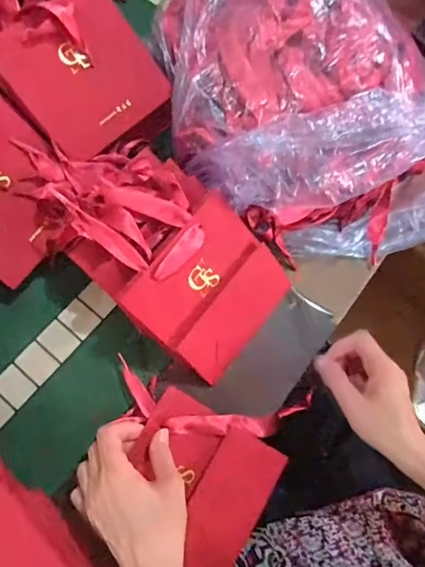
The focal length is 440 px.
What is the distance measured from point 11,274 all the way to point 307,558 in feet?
1.400

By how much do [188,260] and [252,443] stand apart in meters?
0.190

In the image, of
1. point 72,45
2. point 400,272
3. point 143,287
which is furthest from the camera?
point 400,272

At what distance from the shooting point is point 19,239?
0.441 metres

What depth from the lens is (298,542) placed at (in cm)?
46.3

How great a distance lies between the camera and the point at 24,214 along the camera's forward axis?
1.452 feet

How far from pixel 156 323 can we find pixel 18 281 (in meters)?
0.158

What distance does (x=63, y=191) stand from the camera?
44.2 centimetres

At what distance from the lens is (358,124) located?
39.0 cm

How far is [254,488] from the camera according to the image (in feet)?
1.361

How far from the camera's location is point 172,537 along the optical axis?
331mm

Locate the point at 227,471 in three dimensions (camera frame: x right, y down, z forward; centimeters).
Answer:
(1.5, 18.1, 41.3)

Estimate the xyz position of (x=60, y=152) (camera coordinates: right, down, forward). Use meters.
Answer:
(-0.157, -0.135, 0.450)

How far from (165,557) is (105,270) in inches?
9.57

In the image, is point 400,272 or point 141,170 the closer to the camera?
point 141,170

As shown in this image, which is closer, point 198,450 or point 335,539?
point 198,450

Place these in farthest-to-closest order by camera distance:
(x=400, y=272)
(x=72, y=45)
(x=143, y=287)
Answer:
(x=400, y=272) → (x=72, y=45) → (x=143, y=287)

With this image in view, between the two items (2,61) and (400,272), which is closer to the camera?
(2,61)

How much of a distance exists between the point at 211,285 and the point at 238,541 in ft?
0.786

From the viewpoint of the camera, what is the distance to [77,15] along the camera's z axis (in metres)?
0.440

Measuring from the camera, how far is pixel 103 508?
0.335m

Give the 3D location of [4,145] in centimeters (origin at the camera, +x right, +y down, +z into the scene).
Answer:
(-20.8, -13.8, 43.5)

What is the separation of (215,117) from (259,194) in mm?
92
